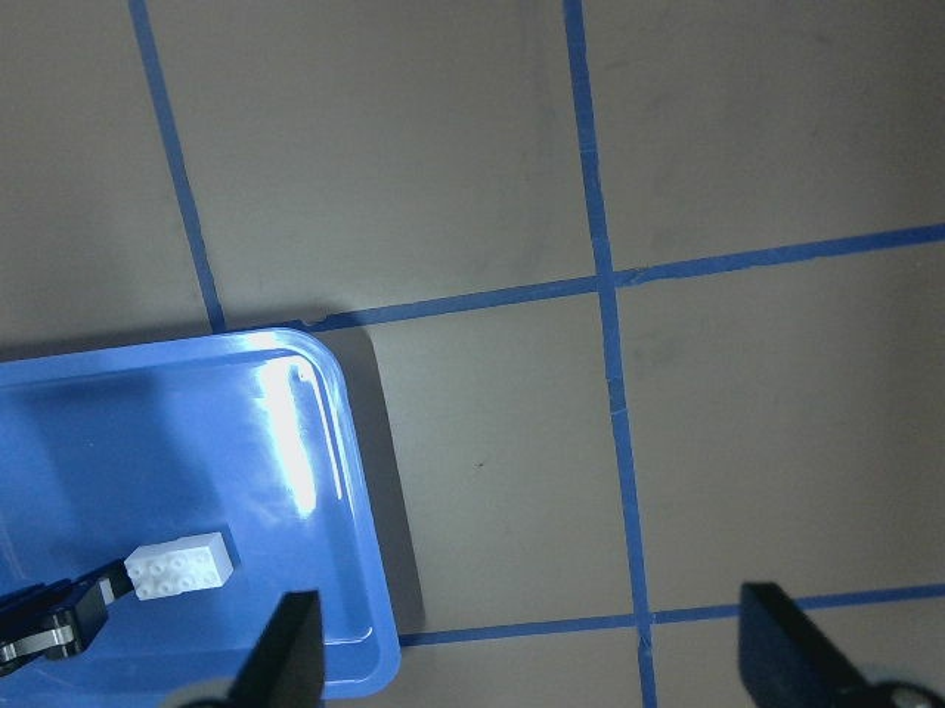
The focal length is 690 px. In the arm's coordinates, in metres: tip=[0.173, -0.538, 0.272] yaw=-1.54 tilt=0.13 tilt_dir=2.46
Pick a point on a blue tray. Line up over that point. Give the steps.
Blue tray: at (149, 443)
Going straight down, the gripper lands at: (531, 355)
Error right in the picture ≈ -0.258 m
Error up in the picture ≈ -0.059 m
Picture right, in the arm's axes = (cos(yaw), sin(yaw)) = (cos(-1.54), sin(-1.54)) = (0.031, -1.000)
Picture up, in the arm's axes = (-sin(yaw), cos(yaw)) = (1.000, 0.031)
Move = error right * picture right + error up * picture up = -0.258 * (0.031, -1.000) + (-0.059) * (1.000, 0.031) = (-0.067, 0.256) m
Target = tip + move = (0.173, -0.538) + (-0.067, 0.256) = (0.106, -0.282) m
Length of the move = sqrt((-0.067)^2 + 0.256^2) = 0.265 m
Lined up before moving (within 0.02 m)? 0.265 >= 0.02, so no
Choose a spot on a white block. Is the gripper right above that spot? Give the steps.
White block: at (188, 564)
Going straight down, the gripper lands at: (531, 355)
Error right in the picture ≈ -0.233 m
Error up in the picture ≈ -0.140 m
Picture right, in the arm's axes = (cos(yaw), sin(yaw)) = (cos(-1.54), sin(-1.54)) = (0.031, -1.000)
Picture up, in the arm's axes = (-sin(yaw), cos(yaw)) = (1.000, 0.031)
Move = error right * picture right + error up * picture up = -0.233 * (0.031, -1.000) + (-0.140) * (1.000, 0.031) = (-0.147, 0.229) m
Target = tip + move = (0.173, -0.538) + (-0.147, 0.229) = (0.026, -0.309) m
Length of the move = sqrt((-0.147)^2 + 0.229^2) = 0.272 m
Lined up (within 0.02 m)? 0.272 >= 0.02, so no
